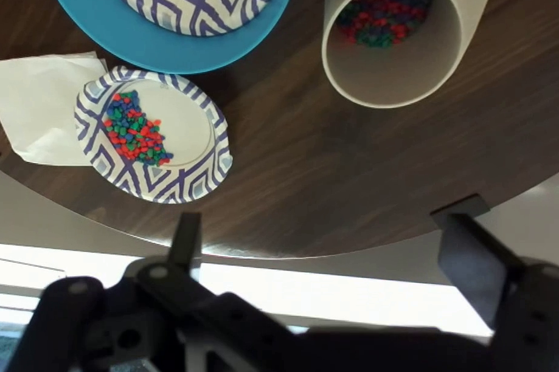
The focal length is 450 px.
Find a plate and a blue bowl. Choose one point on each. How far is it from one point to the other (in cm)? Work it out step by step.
Plate: pixel (180, 182), depth ≈ 46.1 cm
Blue bowl: pixel (163, 51), depth ≈ 33.6 cm
Difference in the image plane ≈ 9.9 cm
Depth difference = 46.1 - 33.6 = 12.5 cm
Total distance = √(difference in the image plane² + depth difference²) = √(9.9² + 12.5²) = 15.9 cm
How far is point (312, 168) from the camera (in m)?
0.450
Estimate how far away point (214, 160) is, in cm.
43.2
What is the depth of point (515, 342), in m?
0.083
